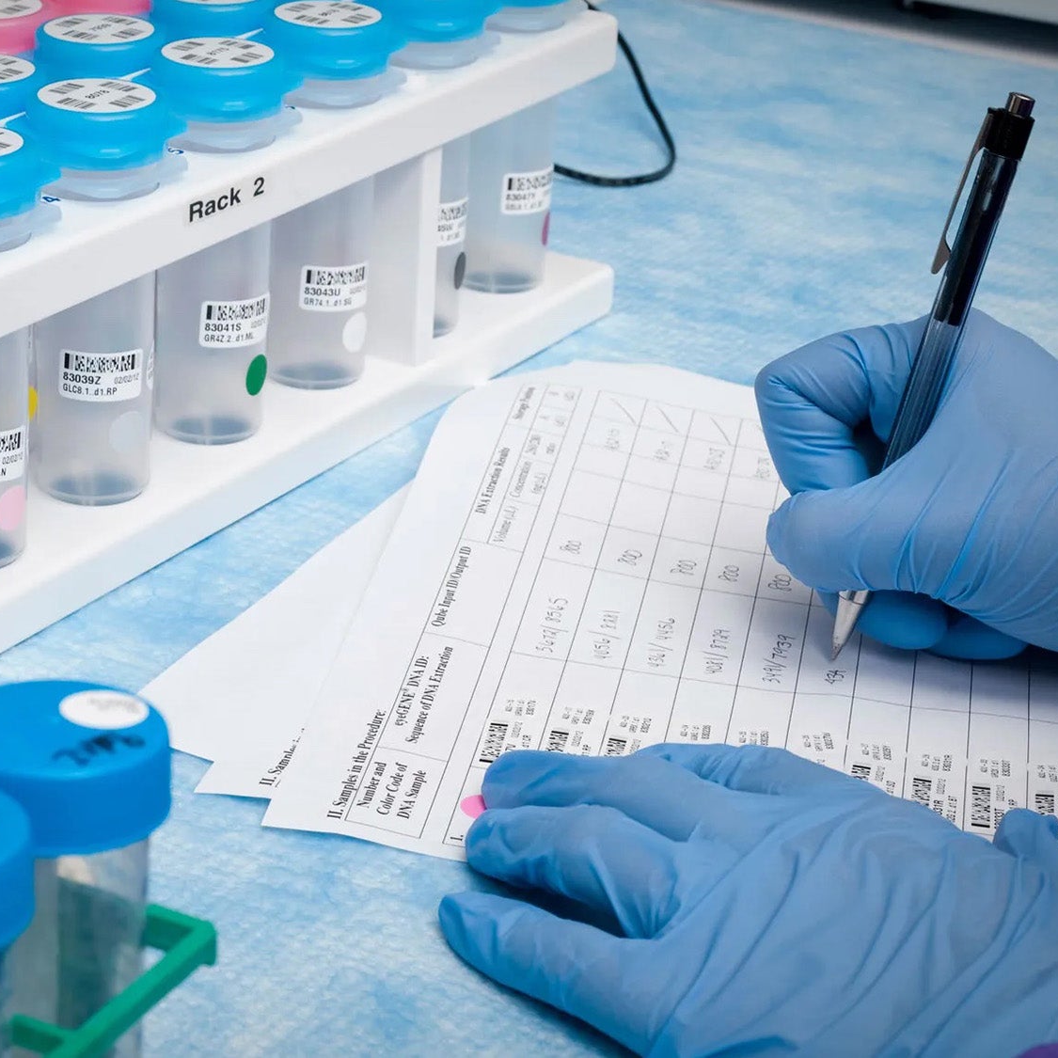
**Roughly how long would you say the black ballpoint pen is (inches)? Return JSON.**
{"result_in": 4.8}

